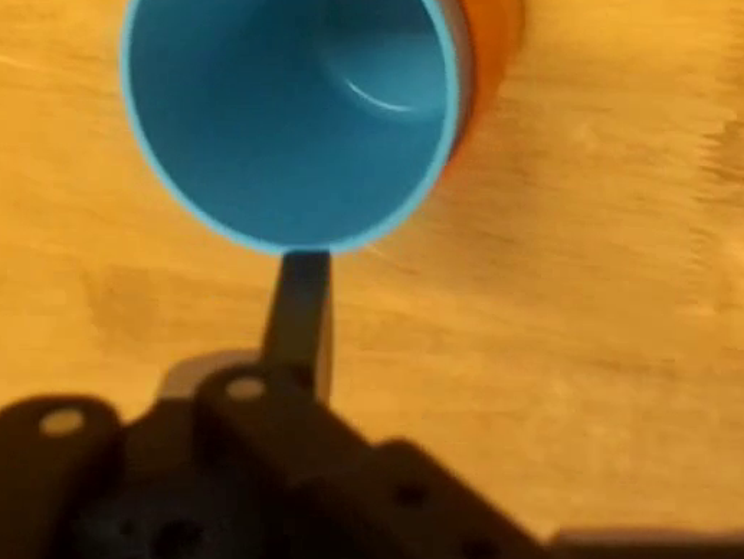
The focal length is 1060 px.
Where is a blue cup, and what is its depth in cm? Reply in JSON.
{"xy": [292, 66], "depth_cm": 30.1}
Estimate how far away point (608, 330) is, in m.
0.326
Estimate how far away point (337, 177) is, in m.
0.265
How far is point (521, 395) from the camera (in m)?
0.343
